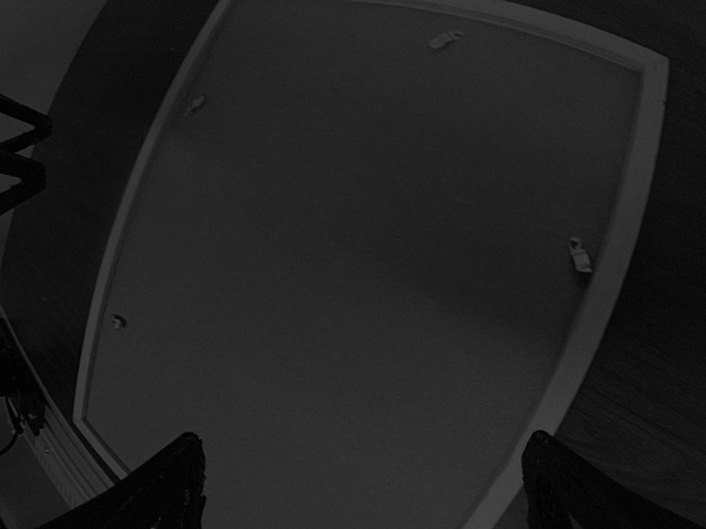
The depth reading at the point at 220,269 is 0.230 meters.
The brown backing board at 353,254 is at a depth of 0.201 meters.
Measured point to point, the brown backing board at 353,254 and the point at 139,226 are 0.177 meters apart.
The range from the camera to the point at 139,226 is 0.256 meters.
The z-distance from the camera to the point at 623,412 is 0.152 meters.
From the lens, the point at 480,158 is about 0.181 meters away.
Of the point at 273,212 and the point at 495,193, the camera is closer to the point at 495,193.
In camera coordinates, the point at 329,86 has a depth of 0.218 meters.
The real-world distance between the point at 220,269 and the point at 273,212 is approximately 0.052 meters.
